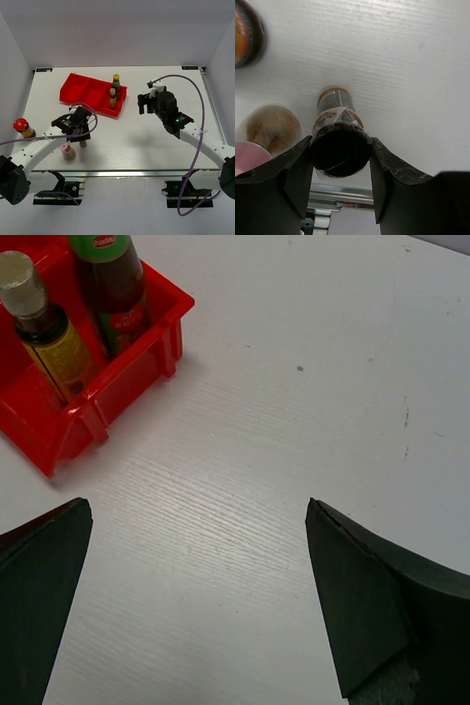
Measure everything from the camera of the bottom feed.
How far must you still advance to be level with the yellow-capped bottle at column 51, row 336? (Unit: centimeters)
16.0 cm
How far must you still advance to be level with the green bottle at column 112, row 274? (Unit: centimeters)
19.8 cm
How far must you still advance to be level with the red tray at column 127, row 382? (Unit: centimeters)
18.1 cm
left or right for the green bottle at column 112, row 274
Left
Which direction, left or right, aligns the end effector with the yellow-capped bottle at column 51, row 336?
Left
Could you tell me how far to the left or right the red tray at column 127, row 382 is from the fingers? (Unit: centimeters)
6.7 cm to the left
